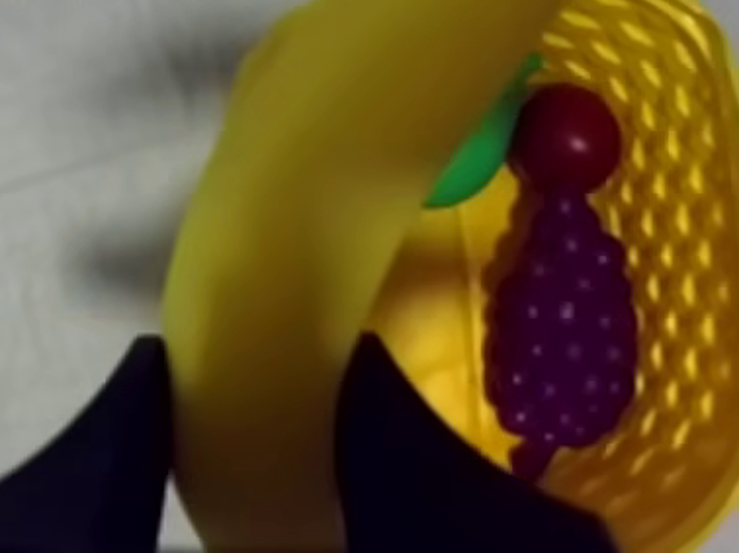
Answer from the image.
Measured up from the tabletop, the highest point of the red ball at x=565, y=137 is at 2 inches.
